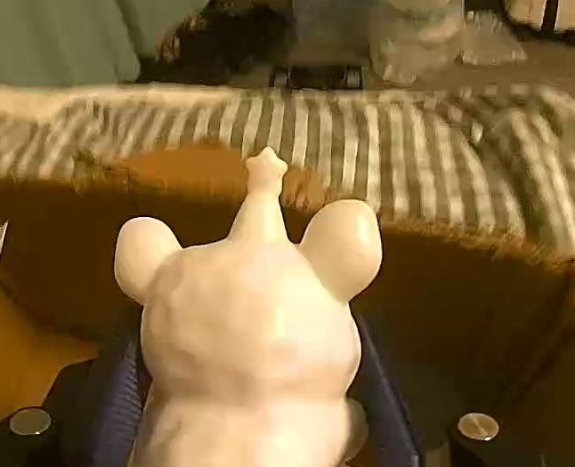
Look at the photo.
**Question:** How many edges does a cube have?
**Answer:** A cube has twelve edges.

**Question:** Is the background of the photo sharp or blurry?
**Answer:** Somewhat blurry

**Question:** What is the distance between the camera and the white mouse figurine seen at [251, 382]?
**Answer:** 9.1 centimetres

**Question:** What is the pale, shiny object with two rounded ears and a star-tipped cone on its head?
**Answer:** It is an animal figurine wearing what looks like a party hat.

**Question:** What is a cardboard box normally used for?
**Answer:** It is normally used for storing or carrying things.

